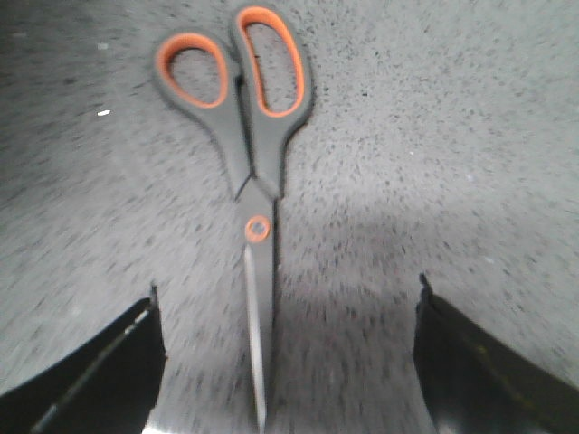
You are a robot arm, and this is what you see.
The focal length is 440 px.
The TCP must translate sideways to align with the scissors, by 17 mm to the left.
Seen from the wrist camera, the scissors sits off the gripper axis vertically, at 19 mm up.
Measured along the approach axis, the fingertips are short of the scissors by 107 mm.
